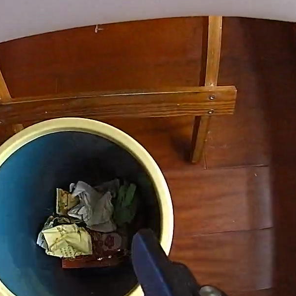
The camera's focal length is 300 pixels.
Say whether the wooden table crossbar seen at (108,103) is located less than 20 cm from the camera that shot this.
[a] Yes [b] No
b
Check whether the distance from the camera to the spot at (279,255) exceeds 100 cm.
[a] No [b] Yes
a
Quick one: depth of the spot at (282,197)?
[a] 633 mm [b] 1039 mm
a
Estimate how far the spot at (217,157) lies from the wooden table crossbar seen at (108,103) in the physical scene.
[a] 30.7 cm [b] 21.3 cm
a
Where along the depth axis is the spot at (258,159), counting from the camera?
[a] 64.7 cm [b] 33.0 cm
a
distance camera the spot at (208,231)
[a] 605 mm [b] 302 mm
a
